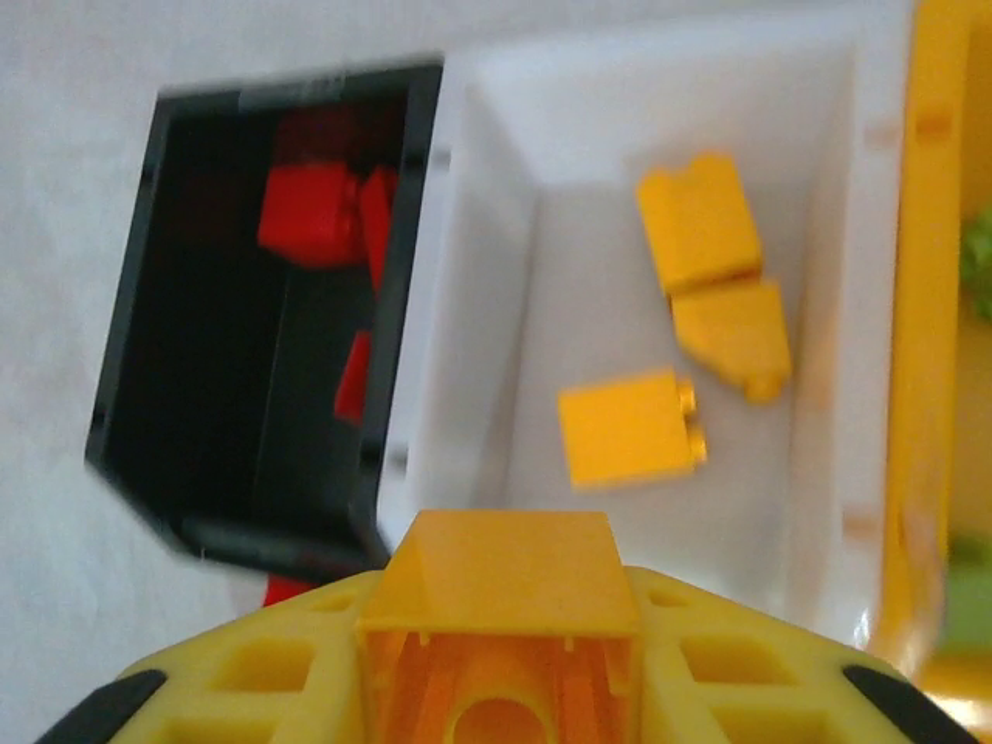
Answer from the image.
Prompt: Suppose a robot must pull the black plastic bin at (x=219, y=434), not push it, so it ends up further off-centre in the image. Which side of the black plastic bin at (x=219, y=434) should the gripper hold, right or left?
[A] left [B] right
Response: [A] left

Prompt: Which border of the image, left or right, is farther from the yellow brick at (x=698, y=217)?
[A] left [B] right
Response: [A] left

Prompt: Which side should I shove the yellow brick at (x=698, y=217) from, right or left, so it slides out of the frame across the more distant side edge?
[A] left [B] right
Response: [B] right

Prompt: If both were equally far from the lens, would the black plastic bin at (x=219, y=434) block less of the view behind it than the yellow brick at (x=698, y=217)?
[A] yes [B] no
Response: [B] no

Prompt: Would the yellow brick at (x=698, y=217) overhang the gripper more than the black plastic bin at (x=219, y=434) does?
[A] yes [B] no
Response: [B] no

